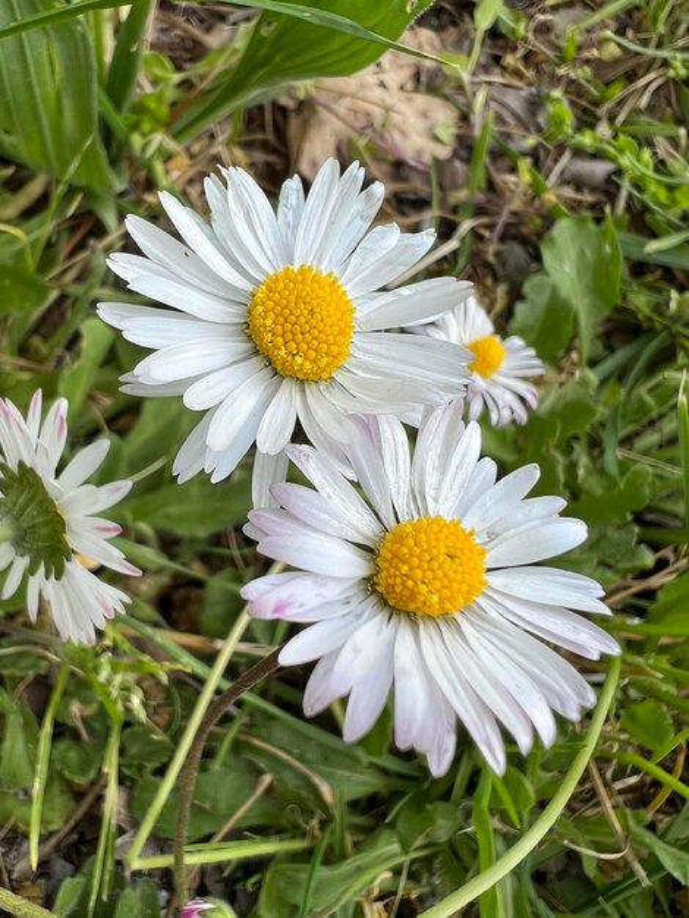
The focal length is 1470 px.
Operator: Could you work out the distance between the yellow disc floret near x=302, y=323 and the blade of grass near x=44, y=763 in meters?
Robot: ~0.046 m
Operator: How far does the daisy stem near x=195, y=758 lie from the point of view of this shot in meters?
Robot: ~0.116 m
Operator: Distance of the daisy stem near x=195, y=758 relative to the dry leaf near x=377, y=112 in meters?
Robot: ~0.081 m
Operator: Which has more distance from the camera: the daisy flower near x=430, y=590 or the dry leaf near x=377, y=112?
Robot: The dry leaf
Operator: Depth estimate for the yellow disc floret near x=302, y=323, please. Measure in meters.
Robot: ~0.108 m
